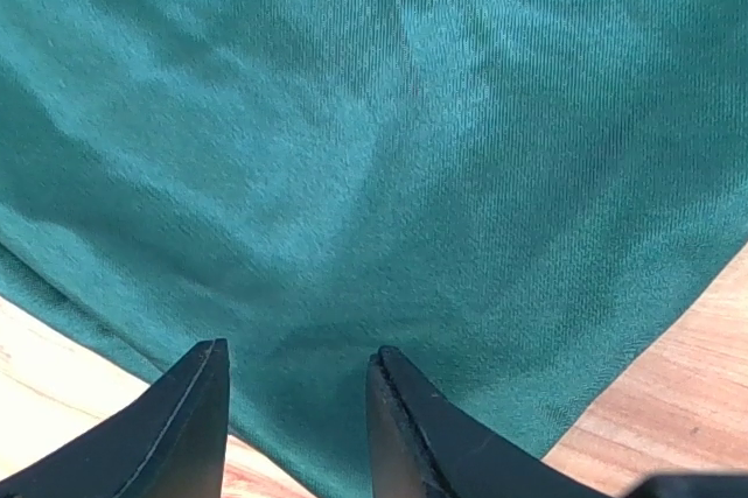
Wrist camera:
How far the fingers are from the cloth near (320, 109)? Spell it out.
Six centimetres
